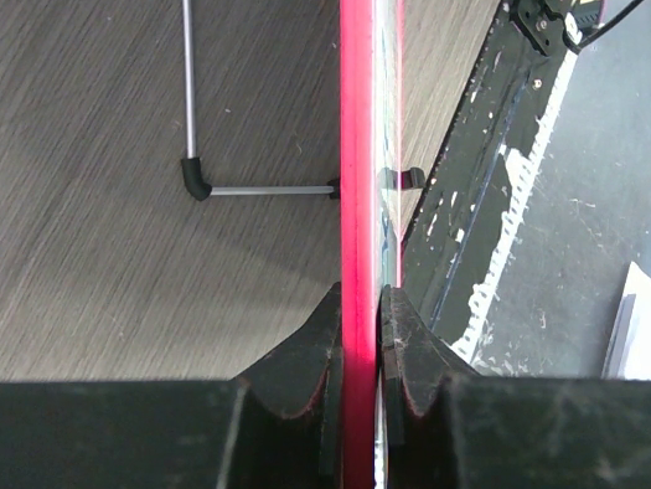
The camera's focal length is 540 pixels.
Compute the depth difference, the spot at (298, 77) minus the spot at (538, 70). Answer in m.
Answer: -0.154 metres
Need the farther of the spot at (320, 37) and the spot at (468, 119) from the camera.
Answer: The spot at (468, 119)
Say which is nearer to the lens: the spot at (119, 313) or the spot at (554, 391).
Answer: The spot at (554, 391)
